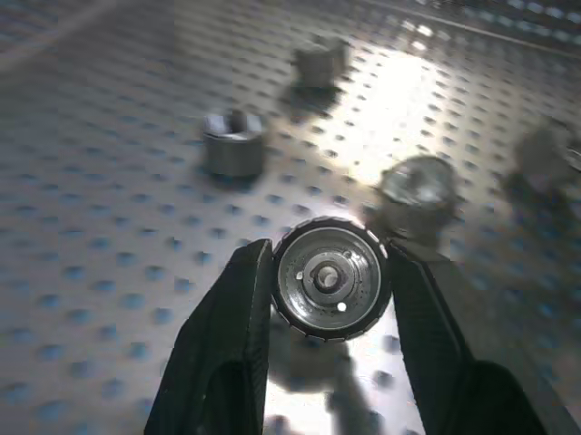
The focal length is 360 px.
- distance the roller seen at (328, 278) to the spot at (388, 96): 7.1in
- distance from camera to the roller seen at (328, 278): 4.3in
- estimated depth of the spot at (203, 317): 2.8in
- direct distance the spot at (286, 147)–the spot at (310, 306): 4.6in
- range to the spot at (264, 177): 7.4in
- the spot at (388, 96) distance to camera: 9.6in
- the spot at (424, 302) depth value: 2.9in
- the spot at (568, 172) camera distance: 7.6in
